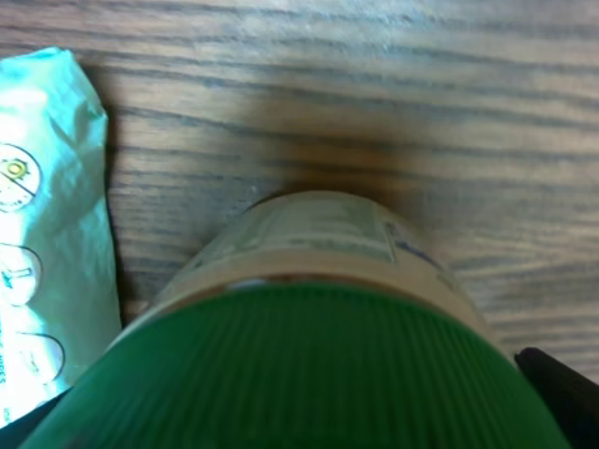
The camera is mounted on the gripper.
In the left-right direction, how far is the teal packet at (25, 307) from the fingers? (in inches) 2.5 in to the left
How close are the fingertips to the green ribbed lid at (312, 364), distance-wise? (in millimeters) ~46 mm
